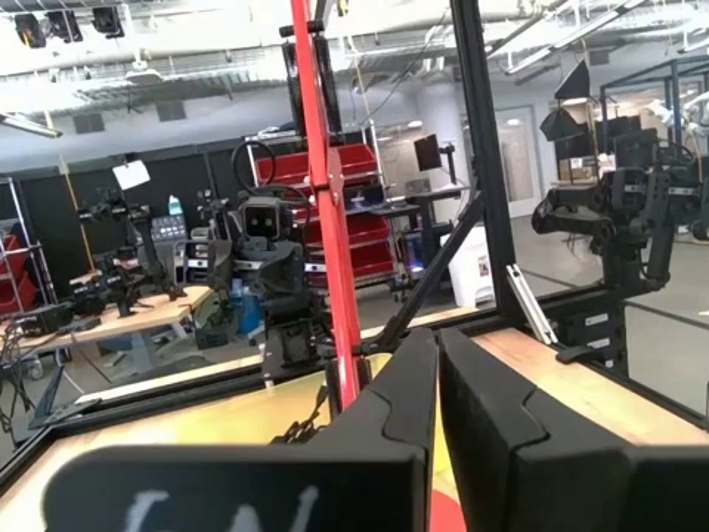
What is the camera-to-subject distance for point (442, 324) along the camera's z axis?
83.8 centimetres

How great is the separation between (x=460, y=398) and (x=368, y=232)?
3.892m

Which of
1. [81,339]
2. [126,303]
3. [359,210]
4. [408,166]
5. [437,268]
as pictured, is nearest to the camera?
[437,268]

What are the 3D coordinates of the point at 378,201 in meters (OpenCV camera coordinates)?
(0.213, -0.539, 4.026)

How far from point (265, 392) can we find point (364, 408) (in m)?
0.706

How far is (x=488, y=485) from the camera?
2.70 inches

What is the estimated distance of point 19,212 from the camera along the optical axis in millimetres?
4409

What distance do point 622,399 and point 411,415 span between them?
54.5cm

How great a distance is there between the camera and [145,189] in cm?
454.0

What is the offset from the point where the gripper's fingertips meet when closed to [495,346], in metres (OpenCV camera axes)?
(0.204, 0.107, 0.630)

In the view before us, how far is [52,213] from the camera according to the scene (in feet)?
14.838

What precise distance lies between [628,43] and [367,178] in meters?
3.062

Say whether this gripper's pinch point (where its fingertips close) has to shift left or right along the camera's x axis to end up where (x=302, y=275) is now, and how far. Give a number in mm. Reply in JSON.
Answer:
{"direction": "left", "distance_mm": 85}

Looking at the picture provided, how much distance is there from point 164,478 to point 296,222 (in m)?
0.637

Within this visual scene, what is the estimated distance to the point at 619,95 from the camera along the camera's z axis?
457.8 centimetres

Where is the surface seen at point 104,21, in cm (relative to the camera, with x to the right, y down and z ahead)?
(-197.5, -194.0, 395.4)

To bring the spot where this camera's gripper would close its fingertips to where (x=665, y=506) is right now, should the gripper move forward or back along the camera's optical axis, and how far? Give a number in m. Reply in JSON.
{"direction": "back", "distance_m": 0.074}

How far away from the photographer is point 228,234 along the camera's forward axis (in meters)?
0.624

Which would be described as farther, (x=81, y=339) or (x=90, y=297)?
(x=90, y=297)

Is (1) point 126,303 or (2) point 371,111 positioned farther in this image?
(2) point 371,111

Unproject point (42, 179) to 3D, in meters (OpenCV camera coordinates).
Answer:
(-2.792, -0.775, 4.512)

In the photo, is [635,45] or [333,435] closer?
[333,435]

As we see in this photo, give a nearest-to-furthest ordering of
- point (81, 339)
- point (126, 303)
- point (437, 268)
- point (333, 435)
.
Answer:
1. point (333, 435)
2. point (437, 268)
3. point (81, 339)
4. point (126, 303)

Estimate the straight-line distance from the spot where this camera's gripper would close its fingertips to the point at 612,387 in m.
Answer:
0.531

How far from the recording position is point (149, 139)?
15.292ft

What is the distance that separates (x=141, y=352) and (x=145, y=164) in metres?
2.830

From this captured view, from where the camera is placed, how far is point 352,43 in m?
4.499
